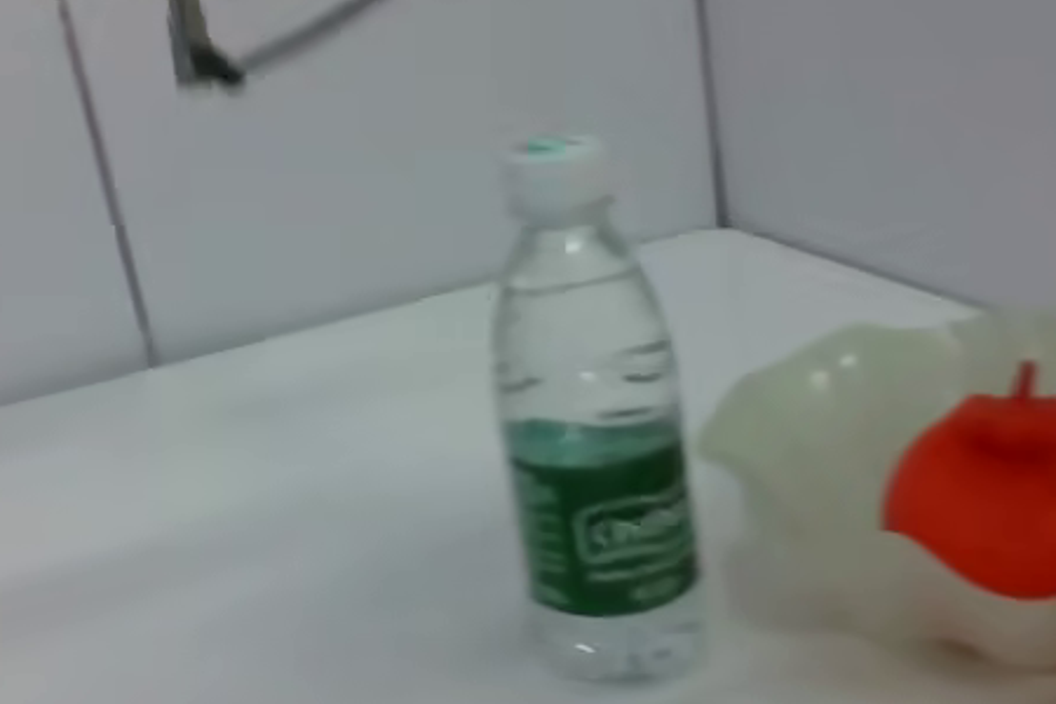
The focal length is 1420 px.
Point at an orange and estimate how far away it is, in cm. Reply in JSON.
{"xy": [1014, 491], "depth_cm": 44.9}
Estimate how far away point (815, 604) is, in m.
0.502
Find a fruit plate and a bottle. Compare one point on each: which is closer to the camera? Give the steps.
Fruit plate: pixel (838, 482), depth ≈ 54.8 cm
Bottle: pixel (601, 416), depth ≈ 43.8 cm
Comparison: 43.8 < 54.8
Closer to the camera: bottle
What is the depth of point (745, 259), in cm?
89.5
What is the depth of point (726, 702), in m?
0.455
